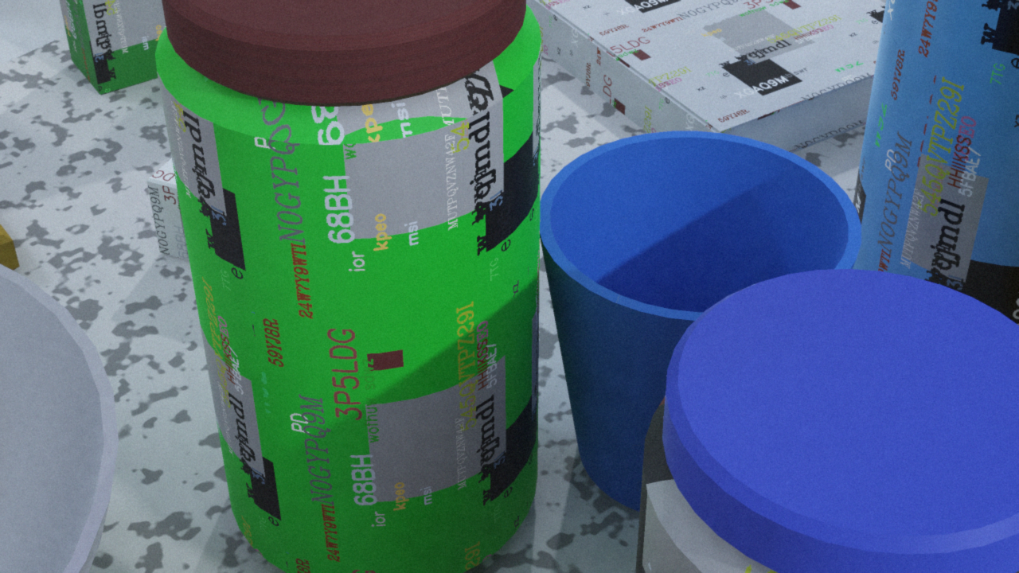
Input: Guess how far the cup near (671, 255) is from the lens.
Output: 0.408 m
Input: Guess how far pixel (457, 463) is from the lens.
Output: 0.345 m
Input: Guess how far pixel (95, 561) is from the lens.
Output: 0.380 m
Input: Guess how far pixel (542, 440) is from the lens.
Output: 0.412 m
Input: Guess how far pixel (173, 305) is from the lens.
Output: 0.458 m
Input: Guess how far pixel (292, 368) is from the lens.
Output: 0.322 m
